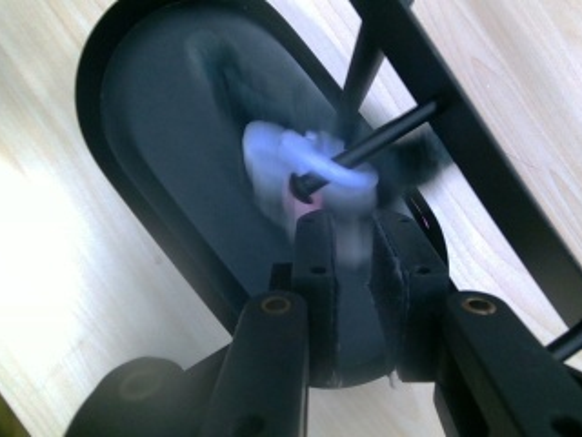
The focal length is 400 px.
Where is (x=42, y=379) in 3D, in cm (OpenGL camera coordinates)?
(-18.0, -11.8, -29.8)

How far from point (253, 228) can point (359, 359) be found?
0.399 feet

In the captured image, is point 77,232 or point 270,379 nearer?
point 270,379

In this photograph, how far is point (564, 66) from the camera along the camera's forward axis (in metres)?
0.272

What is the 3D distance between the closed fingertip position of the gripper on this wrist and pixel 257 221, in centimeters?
17.8

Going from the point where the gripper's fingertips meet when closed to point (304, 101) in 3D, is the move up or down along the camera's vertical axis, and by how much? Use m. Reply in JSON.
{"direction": "up", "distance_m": 0.091}

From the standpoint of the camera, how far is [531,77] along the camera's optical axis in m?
0.274

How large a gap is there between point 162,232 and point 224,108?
0.324 feet

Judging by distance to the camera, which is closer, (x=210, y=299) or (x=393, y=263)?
(x=393, y=263)

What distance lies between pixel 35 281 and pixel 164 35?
199 mm

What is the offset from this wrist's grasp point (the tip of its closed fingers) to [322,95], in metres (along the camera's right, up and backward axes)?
(0.006, 0.095, -0.166)

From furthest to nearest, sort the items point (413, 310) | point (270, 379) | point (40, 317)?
point (40, 317), point (413, 310), point (270, 379)

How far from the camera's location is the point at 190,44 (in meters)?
0.283

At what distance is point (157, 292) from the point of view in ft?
0.954

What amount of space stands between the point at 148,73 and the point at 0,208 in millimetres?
143

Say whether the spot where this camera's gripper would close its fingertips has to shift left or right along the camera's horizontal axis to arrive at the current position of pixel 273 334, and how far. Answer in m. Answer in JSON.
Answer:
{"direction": "left", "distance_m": 0.019}

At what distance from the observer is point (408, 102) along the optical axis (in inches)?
10.87

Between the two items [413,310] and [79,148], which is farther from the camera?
[79,148]

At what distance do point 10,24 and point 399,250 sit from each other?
1.098ft

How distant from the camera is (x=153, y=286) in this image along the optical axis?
0.291 m

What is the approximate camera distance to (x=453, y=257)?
0.280m

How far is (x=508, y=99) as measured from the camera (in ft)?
0.902

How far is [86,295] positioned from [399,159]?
0.809ft

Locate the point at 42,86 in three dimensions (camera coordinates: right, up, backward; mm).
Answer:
(-175, 94, -290)

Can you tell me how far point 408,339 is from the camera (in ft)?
0.245

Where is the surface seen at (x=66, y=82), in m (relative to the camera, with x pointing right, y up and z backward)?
(-0.159, 0.096, -0.289)

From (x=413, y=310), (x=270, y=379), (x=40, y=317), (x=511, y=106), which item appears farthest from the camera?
(x=40, y=317)
